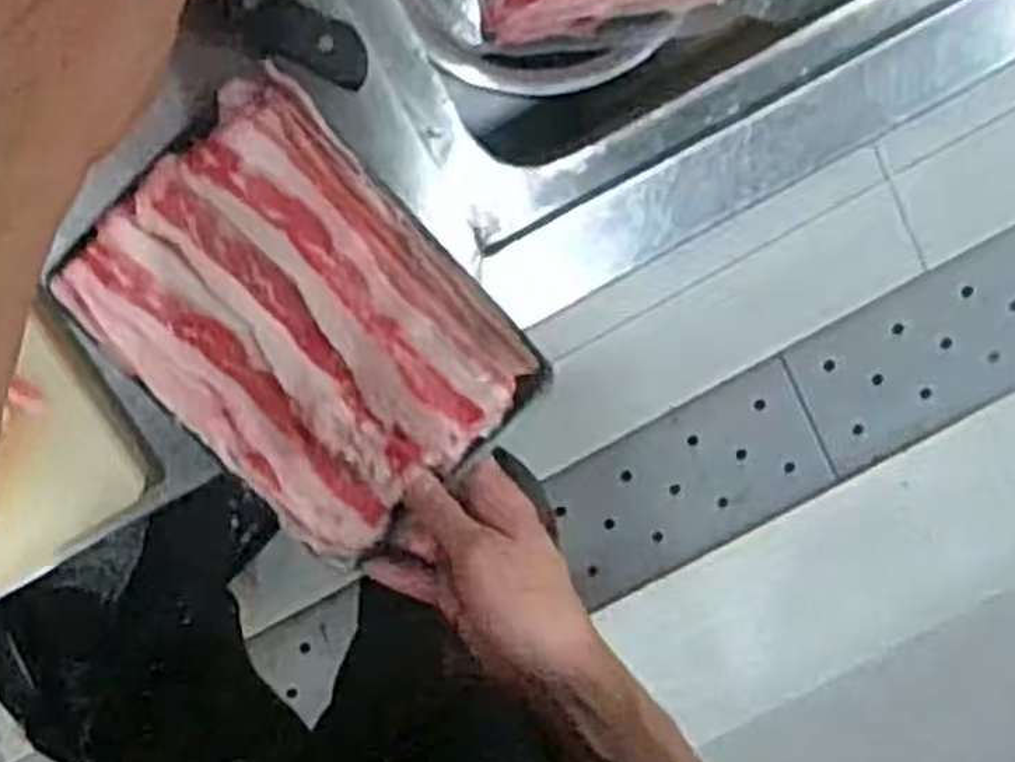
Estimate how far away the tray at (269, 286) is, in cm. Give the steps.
Endpoints: (152, 163), (459, 470)
Real size: about 22.0 cm
Apparent size = sqrt((459 - 152)^2 + (470 - 163)^2) = 434 px
Focal length: about 1090 px
Distance = focal length * real size / apparent size = 1090 * 22.0 / 434 = 55.3 cm
